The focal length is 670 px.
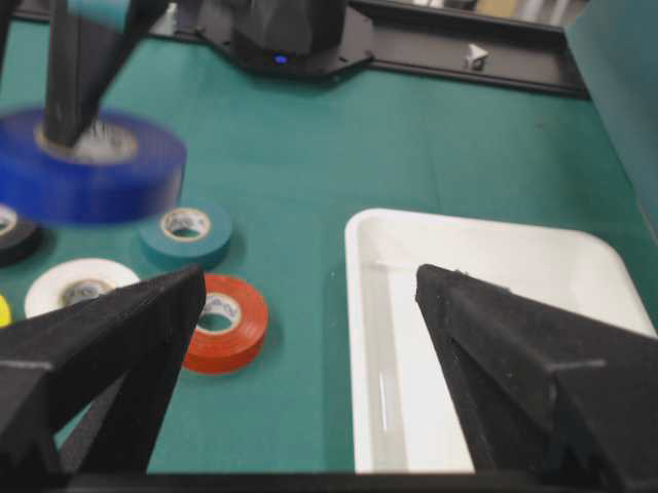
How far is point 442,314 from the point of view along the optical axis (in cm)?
13.9

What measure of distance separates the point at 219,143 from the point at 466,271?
0.824 ft

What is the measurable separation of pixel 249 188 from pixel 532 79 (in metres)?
0.406

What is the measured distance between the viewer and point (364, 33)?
2.545 feet

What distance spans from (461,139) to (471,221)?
18.4 cm

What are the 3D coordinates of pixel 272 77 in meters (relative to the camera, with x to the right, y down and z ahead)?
(-0.057, -0.188, 0.708)

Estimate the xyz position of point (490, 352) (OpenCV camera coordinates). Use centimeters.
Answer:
(2.7, 1.6, 11.0)

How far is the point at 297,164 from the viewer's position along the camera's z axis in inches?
23.91

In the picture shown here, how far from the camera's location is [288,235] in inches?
21.25

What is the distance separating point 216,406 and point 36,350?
336 millimetres

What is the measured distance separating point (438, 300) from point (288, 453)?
0.289 m

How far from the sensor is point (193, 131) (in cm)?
61.7

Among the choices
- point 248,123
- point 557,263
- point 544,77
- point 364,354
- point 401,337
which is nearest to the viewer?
point 364,354

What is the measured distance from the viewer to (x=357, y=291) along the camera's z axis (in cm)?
45.0

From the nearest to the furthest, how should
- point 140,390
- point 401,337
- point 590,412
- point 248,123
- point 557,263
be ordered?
point 590,412 < point 140,390 < point 401,337 < point 557,263 < point 248,123

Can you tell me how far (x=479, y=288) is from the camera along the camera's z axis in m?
0.129

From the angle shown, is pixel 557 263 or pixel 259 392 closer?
pixel 259 392

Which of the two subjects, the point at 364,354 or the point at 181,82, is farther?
the point at 181,82

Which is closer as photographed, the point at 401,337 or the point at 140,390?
the point at 140,390

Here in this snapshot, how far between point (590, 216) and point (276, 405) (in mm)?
370

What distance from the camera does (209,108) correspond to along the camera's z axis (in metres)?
0.648

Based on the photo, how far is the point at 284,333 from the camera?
18.43 inches

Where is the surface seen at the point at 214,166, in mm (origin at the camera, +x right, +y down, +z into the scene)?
(-99, -77, 586)
